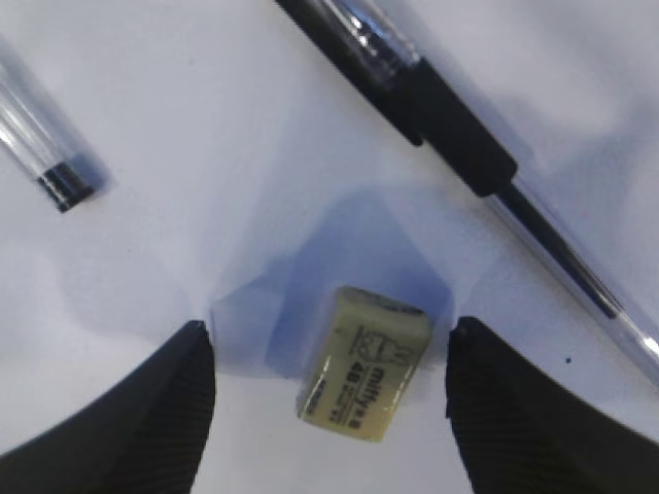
<question>To pick up the eraser, how wide is it across? Roughly is fine.</question>
<answer>2 cm.</answer>
<question>Tell me the actual length of the eraser. Roughly is fine.</question>
<answer>3 cm.</answer>
<question>Estimate depth: the eraser. Roughly is fine.</question>
<answer>11 cm.</answer>
